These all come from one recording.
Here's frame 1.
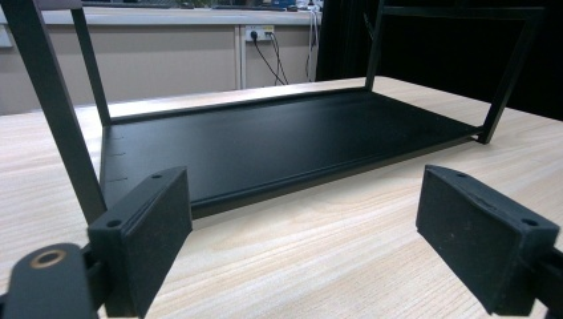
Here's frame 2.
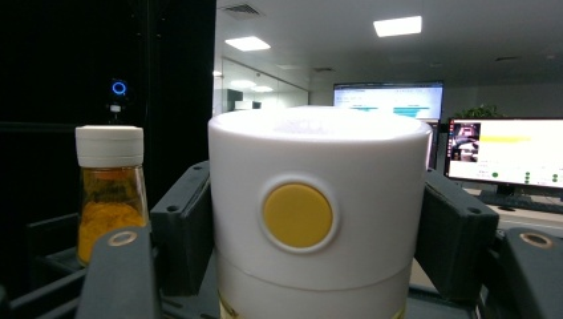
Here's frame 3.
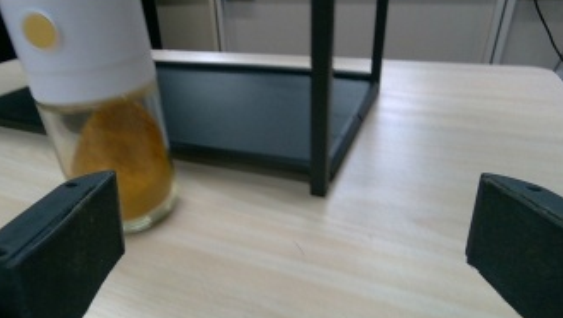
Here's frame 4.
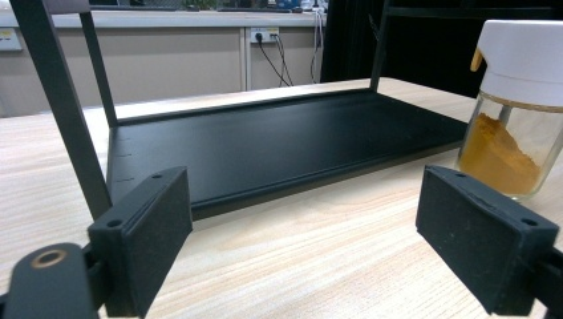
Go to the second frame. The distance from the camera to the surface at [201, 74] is 136.3 cm.
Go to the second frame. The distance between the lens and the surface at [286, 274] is 6.7 cm.
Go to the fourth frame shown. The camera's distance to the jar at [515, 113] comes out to 19.7 cm.
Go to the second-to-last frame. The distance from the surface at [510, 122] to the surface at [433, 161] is 12.5 cm.
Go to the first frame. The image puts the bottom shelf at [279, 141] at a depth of 32.8 cm.
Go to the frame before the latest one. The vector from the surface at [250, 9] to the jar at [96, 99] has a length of 159.7 cm.
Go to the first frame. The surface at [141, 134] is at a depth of 32.9 cm.
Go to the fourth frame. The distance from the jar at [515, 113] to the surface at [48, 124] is 47.3 cm.
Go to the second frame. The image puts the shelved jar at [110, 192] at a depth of 25.6 cm.
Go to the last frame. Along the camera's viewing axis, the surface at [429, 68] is 115.8 cm out.
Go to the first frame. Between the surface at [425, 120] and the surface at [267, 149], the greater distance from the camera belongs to the surface at [425, 120].
